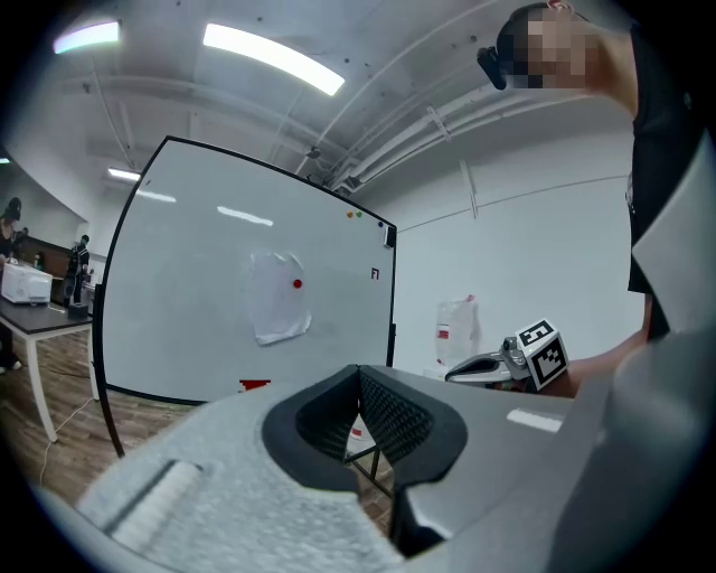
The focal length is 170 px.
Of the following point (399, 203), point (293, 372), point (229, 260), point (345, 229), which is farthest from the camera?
point (399, 203)

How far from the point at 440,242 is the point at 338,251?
1213 mm

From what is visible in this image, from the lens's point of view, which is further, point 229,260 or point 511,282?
point 511,282

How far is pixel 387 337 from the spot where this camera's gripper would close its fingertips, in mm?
814

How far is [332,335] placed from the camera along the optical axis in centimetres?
68.2

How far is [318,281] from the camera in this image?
66.5cm

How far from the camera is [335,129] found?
1868 millimetres

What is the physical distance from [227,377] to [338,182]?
2.514m

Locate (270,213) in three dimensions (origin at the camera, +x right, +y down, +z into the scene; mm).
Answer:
(-332, -269, 562)

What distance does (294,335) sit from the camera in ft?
1.912

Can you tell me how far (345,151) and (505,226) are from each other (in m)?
2.296

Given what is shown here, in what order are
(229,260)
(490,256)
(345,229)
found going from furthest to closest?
(490,256) > (345,229) > (229,260)

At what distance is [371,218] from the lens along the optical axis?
881 mm

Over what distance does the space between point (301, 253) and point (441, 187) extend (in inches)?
69.38

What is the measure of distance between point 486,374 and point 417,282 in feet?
4.879

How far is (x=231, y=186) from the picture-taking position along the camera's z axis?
1.552 feet

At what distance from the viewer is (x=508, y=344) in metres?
0.222

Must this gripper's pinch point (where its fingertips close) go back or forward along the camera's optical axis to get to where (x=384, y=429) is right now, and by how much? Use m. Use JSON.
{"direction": "back", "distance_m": 0.032}

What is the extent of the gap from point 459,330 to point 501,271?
0.585 metres

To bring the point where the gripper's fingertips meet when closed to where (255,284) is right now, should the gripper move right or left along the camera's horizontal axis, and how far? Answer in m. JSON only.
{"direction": "left", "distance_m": 0.356}

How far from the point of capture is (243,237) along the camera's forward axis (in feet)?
1.646

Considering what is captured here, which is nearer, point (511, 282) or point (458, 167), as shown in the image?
point (511, 282)

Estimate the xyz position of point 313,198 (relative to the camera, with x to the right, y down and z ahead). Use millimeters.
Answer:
(-198, -379, 678)

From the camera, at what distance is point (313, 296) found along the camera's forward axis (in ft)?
2.121

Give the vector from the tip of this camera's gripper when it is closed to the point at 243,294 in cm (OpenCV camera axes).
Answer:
(-38.8, -2.1, 38.2)

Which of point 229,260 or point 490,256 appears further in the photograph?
point 490,256

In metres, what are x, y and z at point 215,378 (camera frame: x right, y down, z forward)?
(-0.465, 0.304, 0.407)
